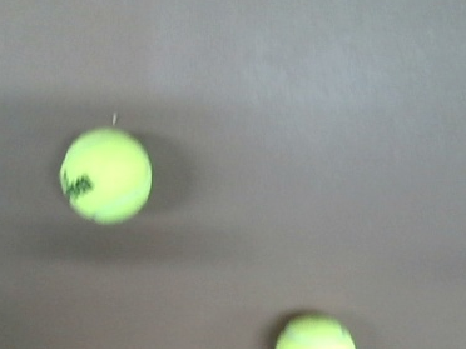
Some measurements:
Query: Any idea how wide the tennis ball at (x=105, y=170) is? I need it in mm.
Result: 65 mm
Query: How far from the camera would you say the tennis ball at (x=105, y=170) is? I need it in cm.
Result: 33.9 cm
